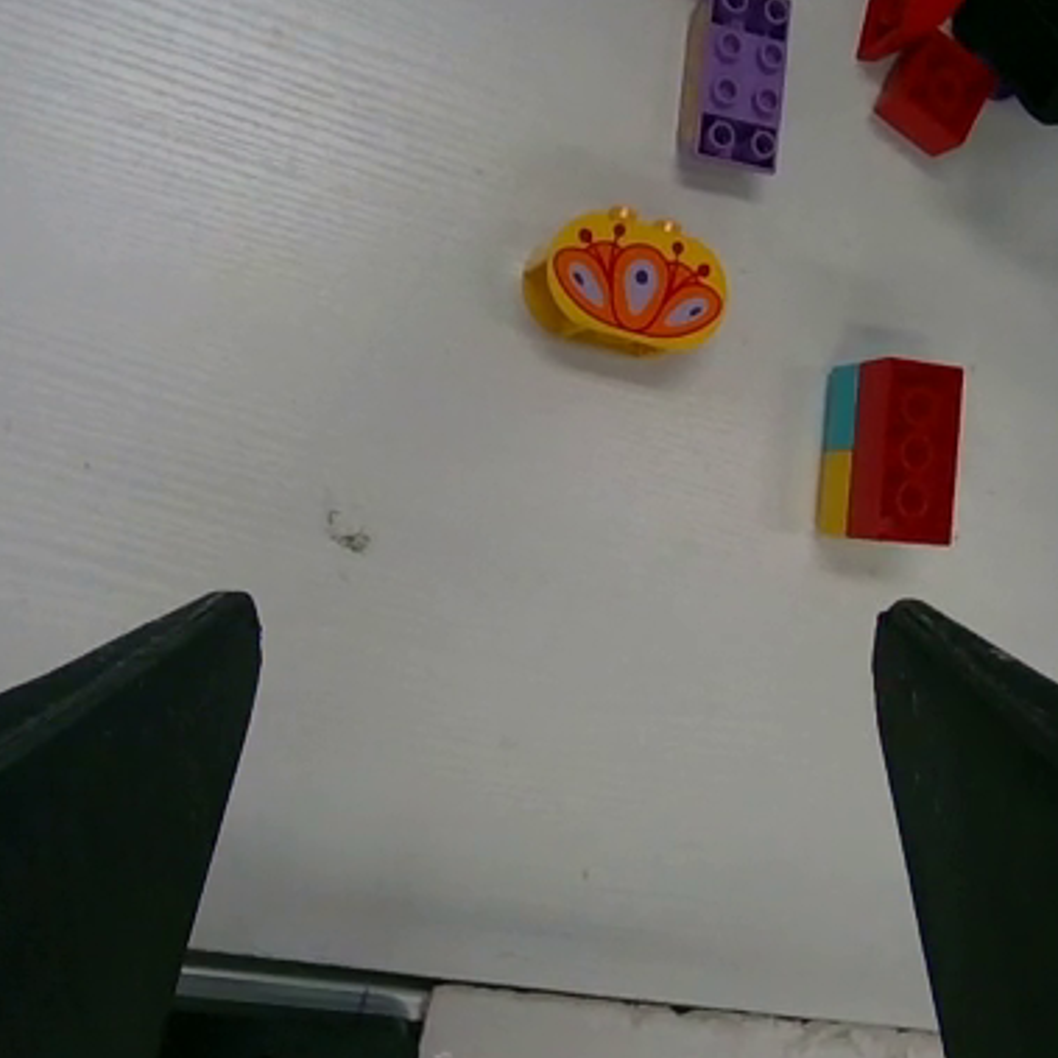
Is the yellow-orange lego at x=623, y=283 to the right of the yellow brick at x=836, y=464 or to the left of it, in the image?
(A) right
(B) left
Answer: (B) left
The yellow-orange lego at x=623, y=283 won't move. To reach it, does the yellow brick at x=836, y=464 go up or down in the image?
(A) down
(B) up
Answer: (B) up
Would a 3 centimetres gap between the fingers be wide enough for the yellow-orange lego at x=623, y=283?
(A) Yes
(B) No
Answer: (B) No
